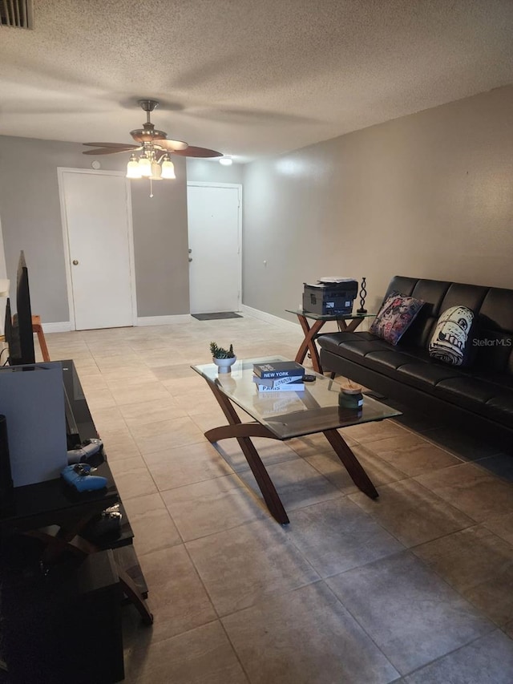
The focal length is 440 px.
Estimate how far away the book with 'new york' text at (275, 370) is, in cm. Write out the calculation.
Edges: (253, 371), (304, 368)
Actual size across the line of sight ~ 28.9 cm
Size in the image = sqrt((304 - 253)**2 + (371 - 368)**2) = 51 px
Distance from the camera = focal length * actual size / size in the image = 440 * 28.9 / 51 = 249.3 cm
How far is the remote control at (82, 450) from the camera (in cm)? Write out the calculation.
Edges: (67, 462), (102, 443)
Actual size across the line of sight ~ 12.1 cm
Size in the image = sqrt((102 - 67)**2 + (462 - 443)**2) = 40 px
Distance from the camera = focal length * actual size / size in the image = 440 * 12.1 / 40 = 133.1 cm
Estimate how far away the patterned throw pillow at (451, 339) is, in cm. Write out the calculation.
Edges: (463, 305), (446, 363)
Actual size across the line of sight ~ 38.8 cm
Size in the image = sqrt((463 - 446)**2 + (363 - 305)**2) = 60 px
Distance from the camera = focal length * actual size / size in the image = 440 * 38.8 / 60 = 284.5 cm
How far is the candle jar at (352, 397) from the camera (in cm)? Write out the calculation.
Edges: (338, 398), (363, 398)
Actual size across the line of sight ~ 12.4 cm
Size in the image = 363 - 338 = 25 px
Distance from the camera = focal length * actual size / size in the image = 440 * 12.4 / 25 = 218.2 cm
